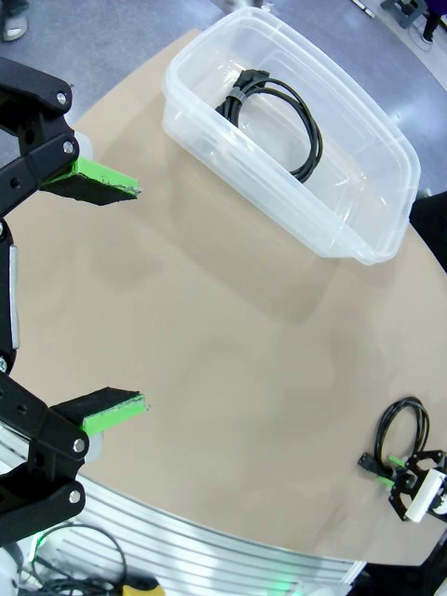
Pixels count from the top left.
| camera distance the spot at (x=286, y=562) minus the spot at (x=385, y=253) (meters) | 0.242 |
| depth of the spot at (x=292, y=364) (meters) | 0.438 |
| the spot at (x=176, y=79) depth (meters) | 0.271 |
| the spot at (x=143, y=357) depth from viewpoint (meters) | 0.370 |
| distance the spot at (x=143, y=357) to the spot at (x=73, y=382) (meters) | 0.086 |
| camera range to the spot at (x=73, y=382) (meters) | 0.341 |
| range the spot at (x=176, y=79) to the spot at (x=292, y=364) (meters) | 0.367 |
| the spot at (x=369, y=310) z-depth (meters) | 0.491 |
